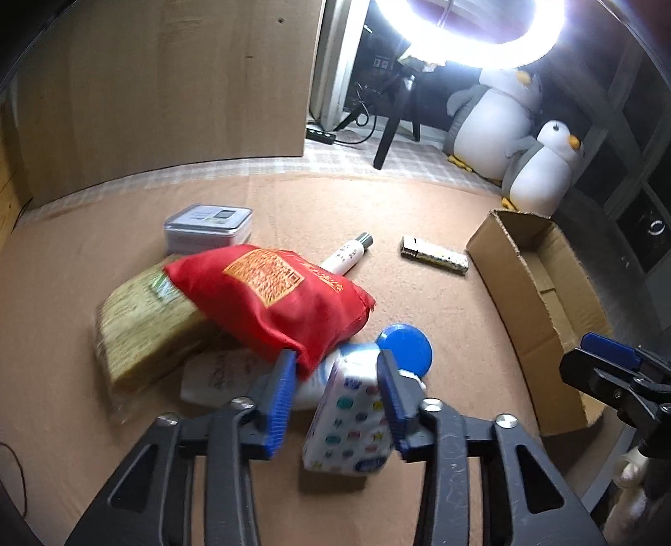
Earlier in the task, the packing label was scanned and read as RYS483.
Prompt: closest to cam between pixel (194,431) and the red bag at pixel (269,294)?
Response: pixel (194,431)

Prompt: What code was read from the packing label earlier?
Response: RYS483

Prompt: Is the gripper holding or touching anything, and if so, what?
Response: It doesn't appear to be clearly gripping anything; its fingers are open near the dotted box

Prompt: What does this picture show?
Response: It shows a robot gripper's view of a tabletop with a small pile of packaged items, an open cardboard box, and a ring light and plush penguins in the background.

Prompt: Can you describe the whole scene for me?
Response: A black gripper with blue-tipped fingers reaches over a brown surface with a pile of items, including a red packet, a yellowish packet, a blue-capped item and a white box with colourful dots. An open cardboard box sits to the right, with part of another blue-and-black gripper beside it. At the back are a glowing ring light on a tripod and two plush penguins by a dark window.

